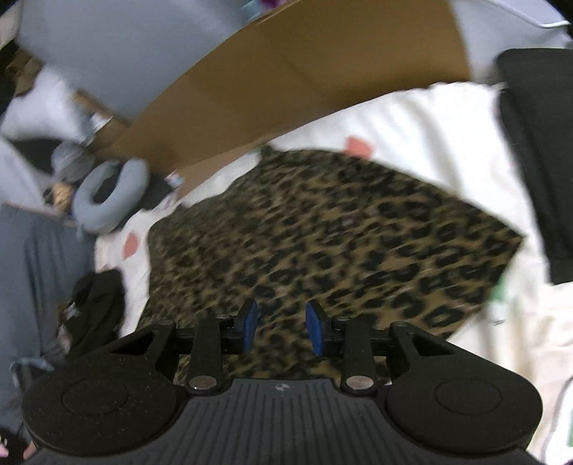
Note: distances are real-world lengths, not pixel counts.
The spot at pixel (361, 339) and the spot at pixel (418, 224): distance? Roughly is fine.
about 7 in
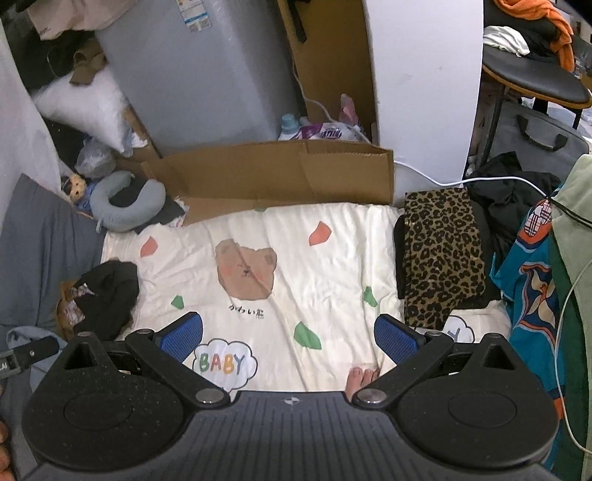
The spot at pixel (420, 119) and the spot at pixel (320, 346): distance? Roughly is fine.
about 22 in
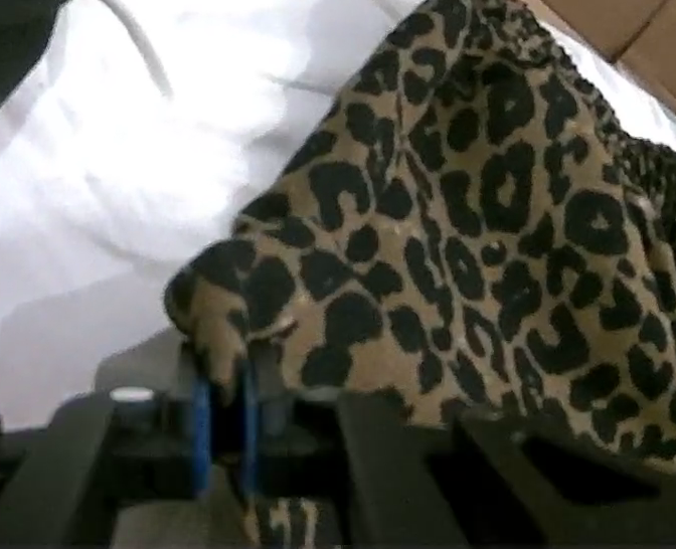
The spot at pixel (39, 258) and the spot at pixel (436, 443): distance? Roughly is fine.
about 6 in
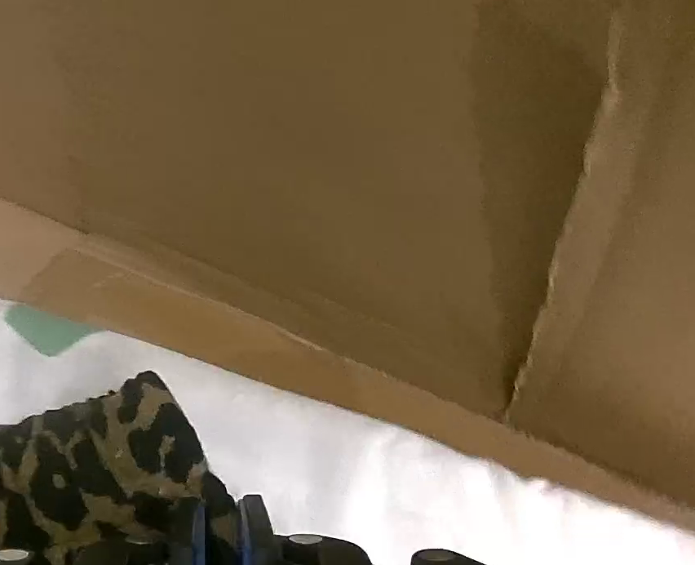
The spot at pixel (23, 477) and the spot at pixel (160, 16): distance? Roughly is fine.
about 6 in
